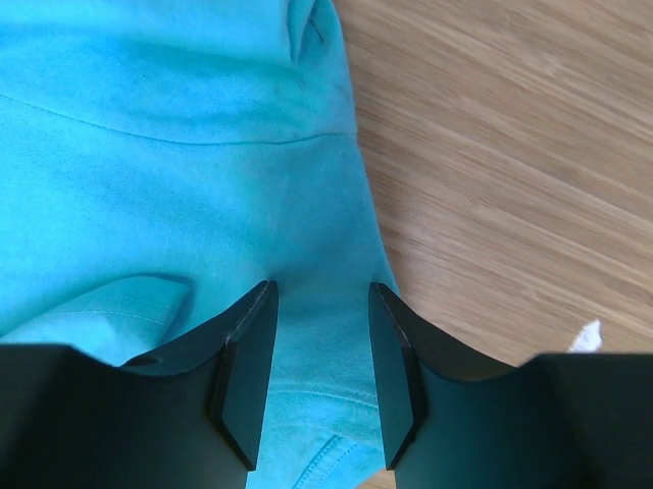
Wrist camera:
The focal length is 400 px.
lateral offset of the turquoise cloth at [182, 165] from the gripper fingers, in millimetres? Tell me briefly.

Best guess: 48 mm to the left.

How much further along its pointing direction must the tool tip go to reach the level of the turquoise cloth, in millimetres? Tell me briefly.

Estimated 27 mm.

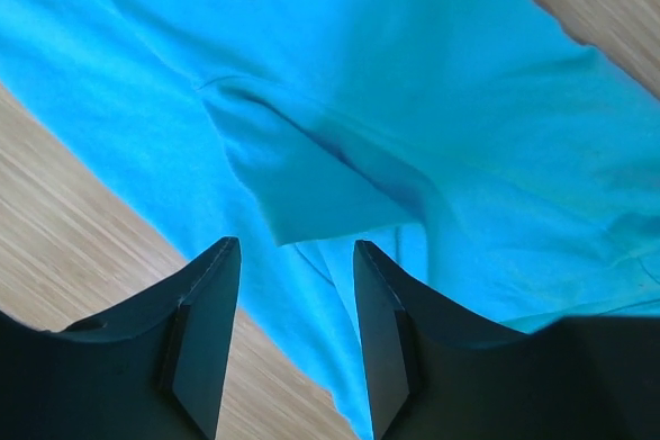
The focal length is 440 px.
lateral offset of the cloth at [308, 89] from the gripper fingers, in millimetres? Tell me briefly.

Best guess: 5 mm to the right.

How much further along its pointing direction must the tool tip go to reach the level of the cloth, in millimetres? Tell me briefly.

Estimated 66 mm.

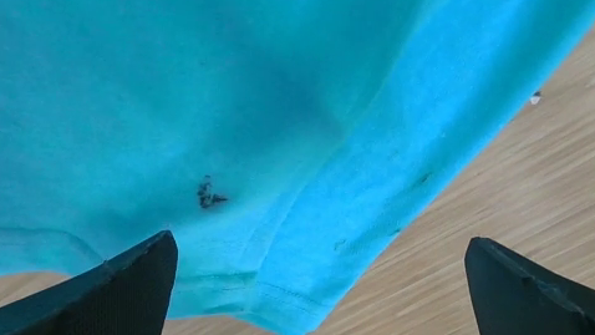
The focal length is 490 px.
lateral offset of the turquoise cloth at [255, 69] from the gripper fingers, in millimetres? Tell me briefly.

Best guess: 23 mm to the left.

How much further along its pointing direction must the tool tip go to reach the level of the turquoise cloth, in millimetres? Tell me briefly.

Estimated 53 mm.

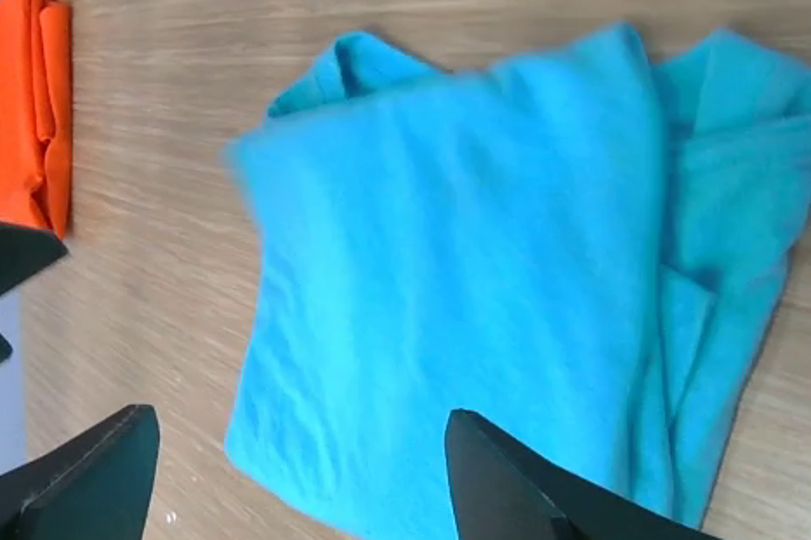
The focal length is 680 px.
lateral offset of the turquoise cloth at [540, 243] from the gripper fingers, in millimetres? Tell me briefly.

Best guess: 79 mm to the right.

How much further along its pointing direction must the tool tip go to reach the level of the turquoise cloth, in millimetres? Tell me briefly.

Estimated 86 mm.

